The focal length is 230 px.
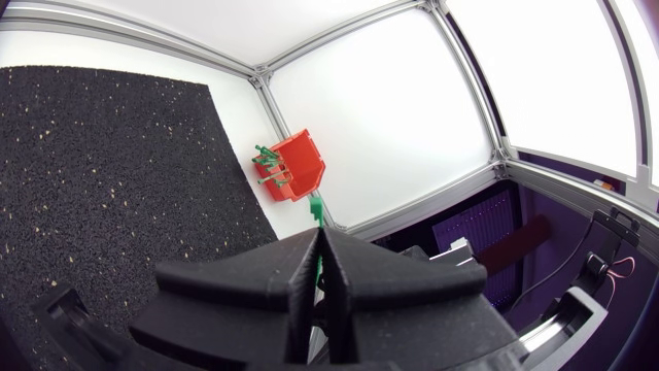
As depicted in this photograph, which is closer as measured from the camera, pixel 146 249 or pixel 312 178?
pixel 146 249

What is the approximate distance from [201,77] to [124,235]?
1.445 ft

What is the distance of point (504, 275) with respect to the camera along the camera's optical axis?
92.85 inches

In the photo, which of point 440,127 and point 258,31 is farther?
point 440,127

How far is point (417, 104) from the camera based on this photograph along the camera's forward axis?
30.32 inches

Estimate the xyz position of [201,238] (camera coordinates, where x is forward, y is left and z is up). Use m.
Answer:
(0.310, 0.179, -0.107)

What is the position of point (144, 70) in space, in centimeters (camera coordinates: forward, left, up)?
(31.5, 32.5, 18.1)

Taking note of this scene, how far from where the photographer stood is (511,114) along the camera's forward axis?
582 millimetres

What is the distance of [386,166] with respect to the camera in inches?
32.75

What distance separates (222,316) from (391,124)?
836mm

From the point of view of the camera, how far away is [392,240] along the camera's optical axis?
2.267 meters

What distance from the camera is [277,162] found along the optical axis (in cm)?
55.9

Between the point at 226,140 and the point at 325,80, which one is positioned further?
the point at 325,80

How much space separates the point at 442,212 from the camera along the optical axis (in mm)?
2359

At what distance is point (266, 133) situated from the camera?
2.475ft

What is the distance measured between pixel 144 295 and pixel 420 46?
98.7cm

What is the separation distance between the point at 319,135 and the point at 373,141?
0.197 meters

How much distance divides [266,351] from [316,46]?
890 mm

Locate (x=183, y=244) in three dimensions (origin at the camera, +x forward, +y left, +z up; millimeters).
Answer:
(273, 189, -106)

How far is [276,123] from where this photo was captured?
850 millimetres

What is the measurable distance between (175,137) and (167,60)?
20.8 cm

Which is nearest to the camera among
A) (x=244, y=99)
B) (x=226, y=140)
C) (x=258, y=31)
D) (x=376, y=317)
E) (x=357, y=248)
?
(x=376, y=317)

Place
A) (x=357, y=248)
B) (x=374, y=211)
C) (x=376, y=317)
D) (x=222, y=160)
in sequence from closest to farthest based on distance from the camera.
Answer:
(x=376, y=317) → (x=357, y=248) → (x=222, y=160) → (x=374, y=211)
